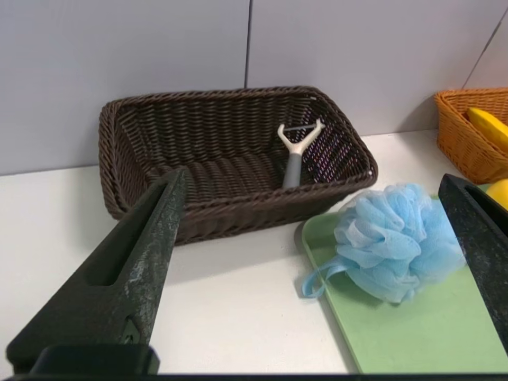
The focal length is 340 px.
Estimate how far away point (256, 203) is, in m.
0.337
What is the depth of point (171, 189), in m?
0.106
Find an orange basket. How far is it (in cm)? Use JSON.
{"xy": [487, 165], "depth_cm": 51.5}
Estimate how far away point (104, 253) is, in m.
0.081
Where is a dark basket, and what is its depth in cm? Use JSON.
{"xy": [205, 131], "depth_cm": 46.8}
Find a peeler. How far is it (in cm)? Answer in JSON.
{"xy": [297, 148], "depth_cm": 46.8}
